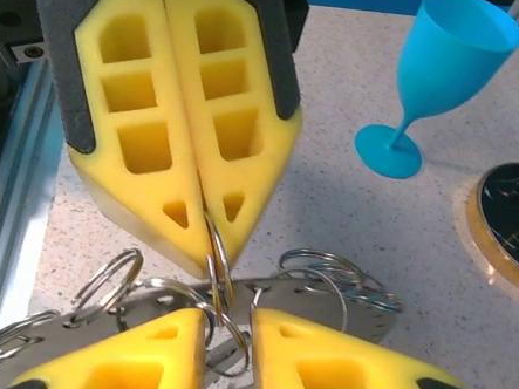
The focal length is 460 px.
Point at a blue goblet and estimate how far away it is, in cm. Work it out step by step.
Location: (469, 31)
Opposite edges: (362, 157), (488, 1)
Size in the image = √((488 - 362)² + (157 - 1)²) = 201 px
Real size ≈ 18.3 cm
Distance = focal length × real size / size in the image = 460 × 18.3 / 201 = 41.9 cm
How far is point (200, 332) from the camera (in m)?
0.083
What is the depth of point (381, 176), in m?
0.474
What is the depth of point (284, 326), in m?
0.081
